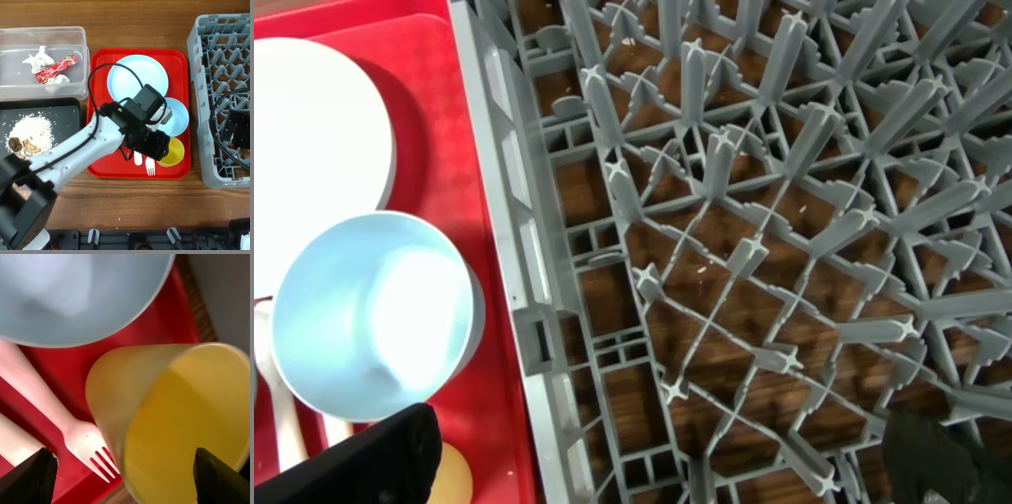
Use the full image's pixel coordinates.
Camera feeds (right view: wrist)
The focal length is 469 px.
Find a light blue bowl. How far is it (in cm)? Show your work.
Location: (377, 316)
Edges: (304, 249), (441, 386)
Apparent size = √((441 − 304)² + (386 − 249)²) = 194 px
Physical size ≈ 11.3 cm
Depth = focal length × physical size / apparent size = 469 × 11.3 / 194 = 27.3 cm
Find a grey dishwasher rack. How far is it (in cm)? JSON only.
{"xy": [782, 216], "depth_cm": 30.5}
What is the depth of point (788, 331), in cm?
29.2
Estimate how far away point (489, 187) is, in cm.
21.4
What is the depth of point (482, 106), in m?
0.22
